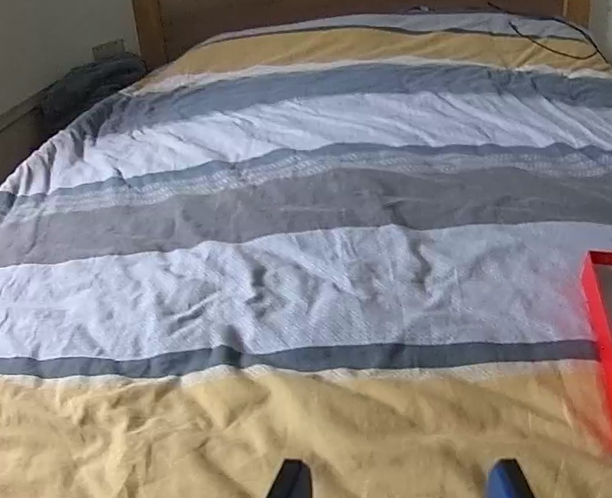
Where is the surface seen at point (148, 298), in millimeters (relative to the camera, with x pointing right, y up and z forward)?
(-169, -45, 482)

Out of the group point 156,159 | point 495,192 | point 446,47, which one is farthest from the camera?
point 446,47

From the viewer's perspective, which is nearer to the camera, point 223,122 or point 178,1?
point 223,122

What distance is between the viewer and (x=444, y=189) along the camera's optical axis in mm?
582

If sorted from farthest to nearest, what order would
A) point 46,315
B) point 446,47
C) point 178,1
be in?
1. point 178,1
2. point 446,47
3. point 46,315

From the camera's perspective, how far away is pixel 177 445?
32.0 cm

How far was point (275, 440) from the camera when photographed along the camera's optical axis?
31.1 centimetres

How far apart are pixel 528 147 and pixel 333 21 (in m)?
1.045

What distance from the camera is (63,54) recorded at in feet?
6.136

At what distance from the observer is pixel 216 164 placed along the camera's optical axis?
767mm

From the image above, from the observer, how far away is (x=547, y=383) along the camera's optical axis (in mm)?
316

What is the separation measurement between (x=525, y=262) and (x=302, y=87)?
2.745ft

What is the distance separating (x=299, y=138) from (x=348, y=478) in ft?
2.055

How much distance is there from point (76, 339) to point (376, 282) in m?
0.315

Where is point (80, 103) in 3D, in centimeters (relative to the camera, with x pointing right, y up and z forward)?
(-93.3, 62.2, 171.1)

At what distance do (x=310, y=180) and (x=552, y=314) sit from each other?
1.222 ft

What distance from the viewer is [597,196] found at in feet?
1.757

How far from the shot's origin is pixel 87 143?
1.101 m

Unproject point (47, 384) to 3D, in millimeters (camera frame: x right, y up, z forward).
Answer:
(-258, -113, 397)

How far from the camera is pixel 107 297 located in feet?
1.630

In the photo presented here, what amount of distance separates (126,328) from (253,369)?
15.8cm

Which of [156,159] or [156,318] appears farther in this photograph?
[156,159]

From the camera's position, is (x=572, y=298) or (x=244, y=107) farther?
(x=244, y=107)
